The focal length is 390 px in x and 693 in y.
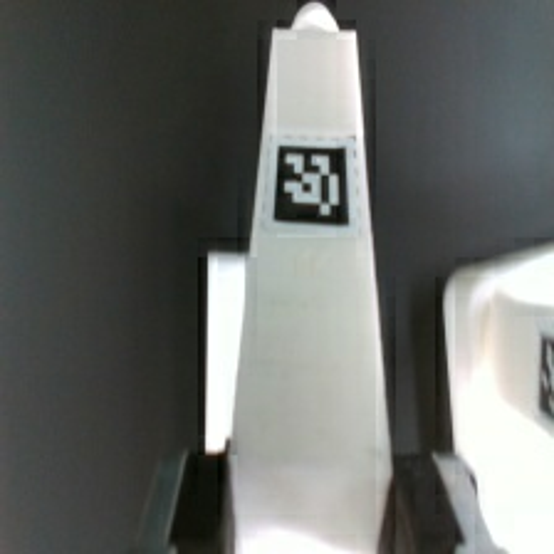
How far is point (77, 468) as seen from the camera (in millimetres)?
249

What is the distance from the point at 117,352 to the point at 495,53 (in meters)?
0.256

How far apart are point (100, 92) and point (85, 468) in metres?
0.133

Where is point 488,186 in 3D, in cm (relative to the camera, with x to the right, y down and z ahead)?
(12.8, -3.0, 24.1)

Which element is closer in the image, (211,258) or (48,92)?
(211,258)

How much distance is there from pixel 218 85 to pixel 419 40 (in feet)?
0.405

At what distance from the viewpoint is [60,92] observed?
0.240m

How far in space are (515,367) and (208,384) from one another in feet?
0.515

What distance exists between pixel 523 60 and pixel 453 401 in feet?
0.410

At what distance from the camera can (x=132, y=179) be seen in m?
0.242

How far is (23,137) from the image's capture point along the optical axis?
240 millimetres

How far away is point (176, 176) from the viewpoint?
242 millimetres

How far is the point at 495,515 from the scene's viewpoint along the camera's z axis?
0.814ft

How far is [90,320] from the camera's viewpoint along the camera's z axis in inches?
9.64

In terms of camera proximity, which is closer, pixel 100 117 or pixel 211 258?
pixel 211 258

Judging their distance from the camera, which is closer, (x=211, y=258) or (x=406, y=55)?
(x=211, y=258)

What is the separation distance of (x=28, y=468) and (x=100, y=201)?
10.6 centimetres

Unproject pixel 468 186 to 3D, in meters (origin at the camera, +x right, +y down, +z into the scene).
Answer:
(0.116, -0.030, 0.242)

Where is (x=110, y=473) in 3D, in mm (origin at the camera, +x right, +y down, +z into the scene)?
(-109, 72, 250)

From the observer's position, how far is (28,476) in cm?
24.8

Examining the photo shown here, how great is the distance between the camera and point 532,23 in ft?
0.783
